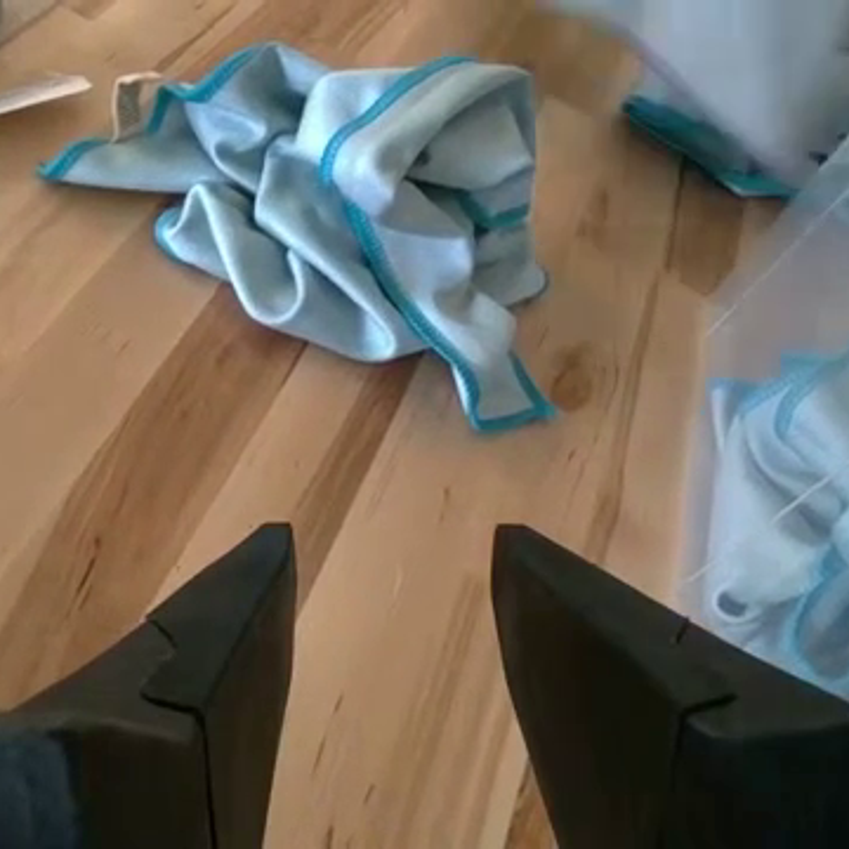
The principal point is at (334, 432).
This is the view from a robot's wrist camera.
Operator: In the camera frame (x right, y down, z forward), what are the coordinates of the small white tag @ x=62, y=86 if the origin is placed at the point where the gripper's fingertips meet? Use centimetres.
Robot: (-12.9, -17.0, 22.2)
